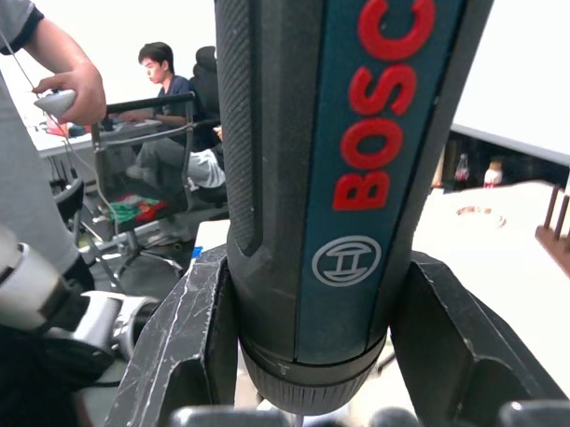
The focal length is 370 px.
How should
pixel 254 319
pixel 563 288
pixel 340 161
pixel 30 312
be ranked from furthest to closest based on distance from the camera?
pixel 563 288 → pixel 30 312 → pixel 254 319 → pixel 340 161

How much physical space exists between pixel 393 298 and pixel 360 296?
0.039 ft

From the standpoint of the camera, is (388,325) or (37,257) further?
(37,257)

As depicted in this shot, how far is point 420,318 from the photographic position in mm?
73

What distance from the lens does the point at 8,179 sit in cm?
50.5

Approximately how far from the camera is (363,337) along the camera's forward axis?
3.05 inches

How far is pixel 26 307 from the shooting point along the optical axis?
29.9cm

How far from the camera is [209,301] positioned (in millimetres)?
67

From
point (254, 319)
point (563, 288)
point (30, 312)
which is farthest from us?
point (563, 288)

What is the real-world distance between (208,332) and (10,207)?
58.6cm

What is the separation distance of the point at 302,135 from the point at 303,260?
2.1 cm

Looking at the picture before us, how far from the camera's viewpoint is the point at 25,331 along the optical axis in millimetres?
312

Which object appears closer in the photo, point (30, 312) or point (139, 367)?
point (139, 367)

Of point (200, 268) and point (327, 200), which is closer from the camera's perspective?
point (327, 200)

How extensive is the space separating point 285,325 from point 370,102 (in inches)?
1.77

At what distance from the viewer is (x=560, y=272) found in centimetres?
54.8

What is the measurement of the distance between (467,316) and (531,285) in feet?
1.877

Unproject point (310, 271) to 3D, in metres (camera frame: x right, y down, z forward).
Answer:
(0.005, 0.010, 0.063)

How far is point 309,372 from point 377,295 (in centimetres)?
2.5

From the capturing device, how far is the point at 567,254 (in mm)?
558

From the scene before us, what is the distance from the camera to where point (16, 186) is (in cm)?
52.1

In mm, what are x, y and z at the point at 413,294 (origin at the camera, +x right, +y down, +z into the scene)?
(27, 17, 76)

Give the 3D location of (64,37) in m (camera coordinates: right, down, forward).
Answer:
(-0.402, -0.322, 0.663)
